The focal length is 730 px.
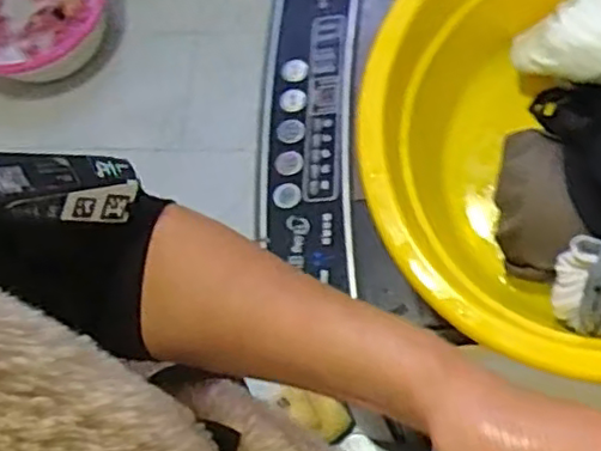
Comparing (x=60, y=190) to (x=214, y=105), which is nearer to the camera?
(x=60, y=190)

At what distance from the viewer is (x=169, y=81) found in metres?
1.80

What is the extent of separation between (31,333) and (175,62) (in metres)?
1.60

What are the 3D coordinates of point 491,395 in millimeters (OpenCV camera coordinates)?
(82, 73, 301)

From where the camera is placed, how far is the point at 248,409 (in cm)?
48.8

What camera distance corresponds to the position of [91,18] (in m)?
1.67

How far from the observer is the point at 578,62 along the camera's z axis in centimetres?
54.6

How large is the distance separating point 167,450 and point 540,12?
0.47 meters

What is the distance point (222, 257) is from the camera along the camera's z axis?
373 millimetres

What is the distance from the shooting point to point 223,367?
1.257 feet

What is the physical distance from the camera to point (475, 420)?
0.966ft

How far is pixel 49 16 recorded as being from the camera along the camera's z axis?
67.40 inches

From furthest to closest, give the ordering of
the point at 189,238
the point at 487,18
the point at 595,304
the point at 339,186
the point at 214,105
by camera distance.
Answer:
the point at 214,105, the point at 339,186, the point at 487,18, the point at 595,304, the point at 189,238

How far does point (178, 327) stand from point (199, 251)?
38 mm

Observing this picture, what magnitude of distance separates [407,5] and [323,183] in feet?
0.60

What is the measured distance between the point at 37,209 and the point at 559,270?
353 mm

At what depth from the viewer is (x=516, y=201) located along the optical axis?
21.57 inches

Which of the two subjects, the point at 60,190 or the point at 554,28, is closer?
the point at 60,190

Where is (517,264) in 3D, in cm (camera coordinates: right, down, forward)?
(16.6, 3.0, 54.4)

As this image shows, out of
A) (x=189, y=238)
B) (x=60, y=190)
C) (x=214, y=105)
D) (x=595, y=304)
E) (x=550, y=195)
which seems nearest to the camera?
(x=60, y=190)

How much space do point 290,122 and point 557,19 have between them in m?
0.26

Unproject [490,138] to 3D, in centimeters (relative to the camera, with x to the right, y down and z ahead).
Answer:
(16.6, -7.6, 63.2)

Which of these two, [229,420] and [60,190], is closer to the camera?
[60,190]
